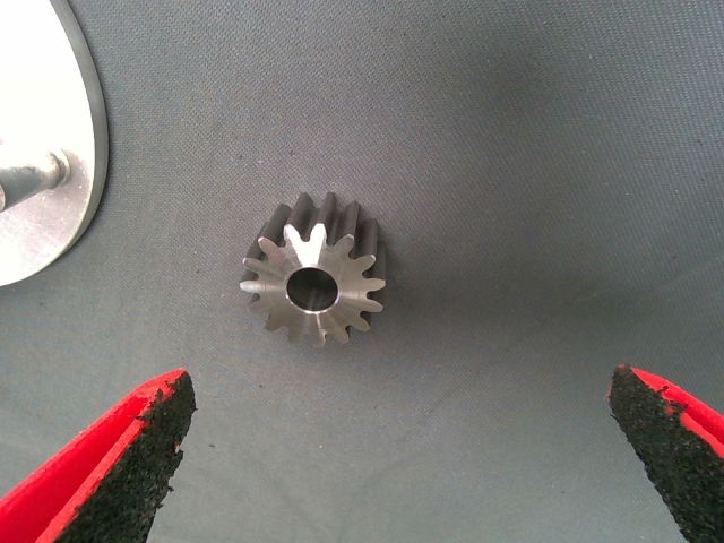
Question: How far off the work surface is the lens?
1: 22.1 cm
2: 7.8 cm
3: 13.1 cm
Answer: 3

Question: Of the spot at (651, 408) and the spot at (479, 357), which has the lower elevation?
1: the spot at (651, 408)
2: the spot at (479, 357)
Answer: 2

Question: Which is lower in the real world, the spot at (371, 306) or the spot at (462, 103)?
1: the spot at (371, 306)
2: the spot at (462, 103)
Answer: 2

